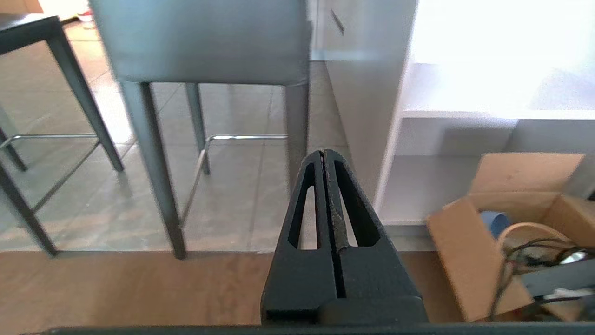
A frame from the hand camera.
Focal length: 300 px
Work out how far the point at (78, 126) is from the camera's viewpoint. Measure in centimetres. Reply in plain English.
Looking through the camera, the point at (78, 126) is about 152.9 centimeters away.
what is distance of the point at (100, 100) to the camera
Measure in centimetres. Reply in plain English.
The distance between the lens and the point at (100, 100) is 178.5 centimeters.
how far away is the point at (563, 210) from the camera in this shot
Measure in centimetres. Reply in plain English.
The camera's distance to the point at (563, 210) comes out to 80.0 centimeters.
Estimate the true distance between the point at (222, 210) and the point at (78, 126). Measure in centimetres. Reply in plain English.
The actual distance between the point at (222, 210) and the point at (78, 126) is close to 103.8 centimeters.
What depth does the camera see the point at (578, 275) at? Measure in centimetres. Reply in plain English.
The camera is separated from the point at (578, 275) by 61.5 centimeters.
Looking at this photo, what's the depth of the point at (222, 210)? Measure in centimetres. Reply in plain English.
By my estimate, the point at (222, 210) is 107.8 centimeters from the camera.
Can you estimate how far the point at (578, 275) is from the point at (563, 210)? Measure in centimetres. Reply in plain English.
Between the point at (563, 210) and the point at (578, 275), the distance is 25.3 centimeters.
